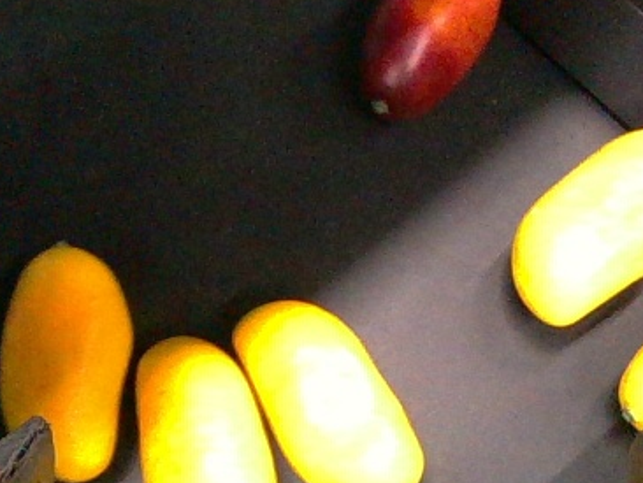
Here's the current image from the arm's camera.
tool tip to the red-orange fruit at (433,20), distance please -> 12.9 in
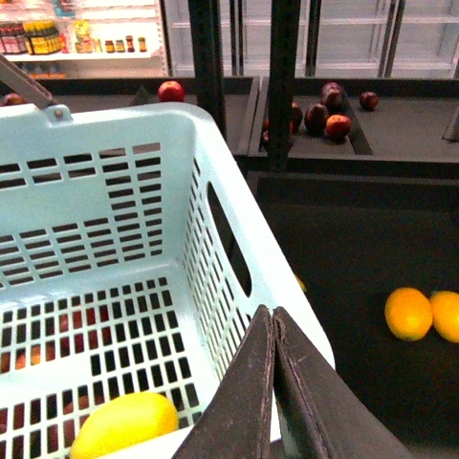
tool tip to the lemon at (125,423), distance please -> 9.1 in
